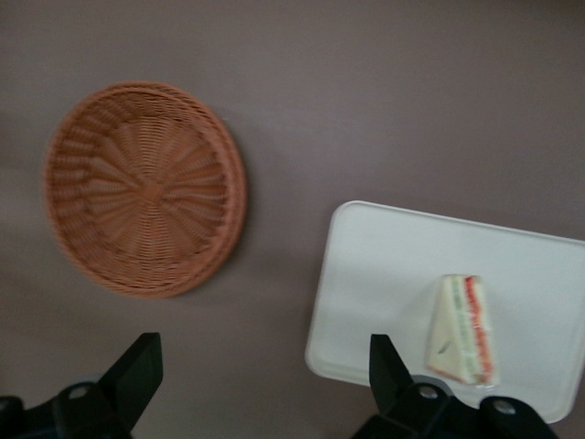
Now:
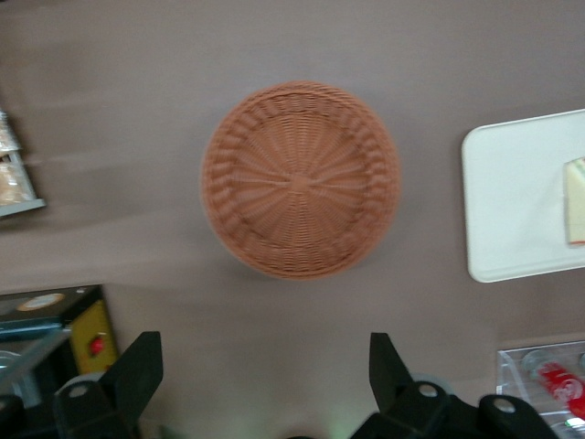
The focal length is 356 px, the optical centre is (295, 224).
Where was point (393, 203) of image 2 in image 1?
[228, 245]
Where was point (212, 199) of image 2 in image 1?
[52, 175]
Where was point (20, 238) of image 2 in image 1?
out of view
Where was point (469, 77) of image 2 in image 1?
[362, 145]
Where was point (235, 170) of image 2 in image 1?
[96, 156]
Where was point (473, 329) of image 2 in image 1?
[297, 424]
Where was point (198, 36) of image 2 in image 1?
[107, 14]
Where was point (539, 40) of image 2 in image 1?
[445, 134]
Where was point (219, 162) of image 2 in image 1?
[76, 140]
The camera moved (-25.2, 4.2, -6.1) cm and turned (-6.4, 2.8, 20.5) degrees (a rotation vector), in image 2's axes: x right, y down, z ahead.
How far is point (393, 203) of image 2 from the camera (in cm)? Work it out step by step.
Match in image 1: (228, 245)
Lens distortion: small
Corrected for the turn = (228, 245) rotated by (6.4, -2.8, -20.5) degrees = (215, 231)
Disparity in x = 215 - 393 = -178 px
Pixels from centre = 215 - 295 = -80 px
Depth = (focal length × move right - pixels from centre × move ahead) / disparity = (356 × (-25.2) - (-80) × (-6.1)) / (-178) = (-8971.2 - 488) / (-178) = -9459.2 / (-178) = 53.1 cm
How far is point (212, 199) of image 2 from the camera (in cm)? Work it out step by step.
Match in image 1: (52, 175)
Lens distortion: small
Corrected for the turn = (52, 175) rotated by (6.4, -2.8, -20.5) degrees = (15, 228)
Disparity in x = 15 - 212 = -197 px
Pixels from centre = 15 - 295 = -280 px
Depth = (focal length × move right - pixels from centre × move ahead) / disparity = (356 × (-25.2) - (-280) × (-6.1)) / (-197) = (-8971.2 - 1708) / (-197) = -10679.2 / (-197) = 54.2 cm
